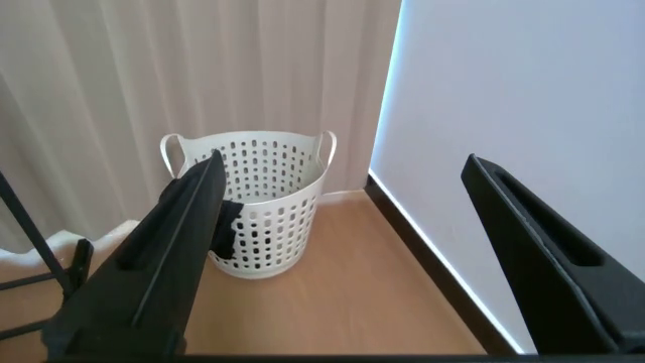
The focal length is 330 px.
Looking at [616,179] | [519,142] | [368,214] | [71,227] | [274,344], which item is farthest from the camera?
[368,214]

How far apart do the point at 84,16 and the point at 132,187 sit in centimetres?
49.4

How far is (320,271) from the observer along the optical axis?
105.0cm

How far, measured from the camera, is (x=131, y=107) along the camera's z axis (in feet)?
2.832

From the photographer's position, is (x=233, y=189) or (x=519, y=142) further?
(x=233, y=189)

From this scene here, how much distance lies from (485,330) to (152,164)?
41.31 inches

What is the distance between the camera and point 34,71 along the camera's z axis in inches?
30.15

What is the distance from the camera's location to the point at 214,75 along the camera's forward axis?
3.000ft

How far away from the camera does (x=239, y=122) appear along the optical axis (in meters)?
1.044

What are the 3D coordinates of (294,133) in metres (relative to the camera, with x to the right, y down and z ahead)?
(-0.082, -0.157, 1.070)

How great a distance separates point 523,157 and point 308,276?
673mm

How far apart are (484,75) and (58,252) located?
1.329 metres

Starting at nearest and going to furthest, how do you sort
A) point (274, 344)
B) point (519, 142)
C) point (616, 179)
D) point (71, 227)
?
point (616, 179) < point (519, 142) < point (274, 344) < point (71, 227)

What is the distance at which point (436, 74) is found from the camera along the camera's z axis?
88.4 centimetres

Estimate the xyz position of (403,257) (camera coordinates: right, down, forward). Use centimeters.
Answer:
(28.4, 25.7, 112.2)

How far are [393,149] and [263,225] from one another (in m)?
0.556

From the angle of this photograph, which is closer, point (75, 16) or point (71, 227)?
point (75, 16)

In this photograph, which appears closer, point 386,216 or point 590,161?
point 590,161

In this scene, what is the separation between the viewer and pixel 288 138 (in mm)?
1082

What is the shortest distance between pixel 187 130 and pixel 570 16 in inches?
36.98

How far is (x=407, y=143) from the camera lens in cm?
106.8

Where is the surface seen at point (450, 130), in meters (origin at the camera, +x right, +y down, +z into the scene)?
(0.347, -0.137, 0.875)

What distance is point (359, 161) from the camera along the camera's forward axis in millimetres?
1270
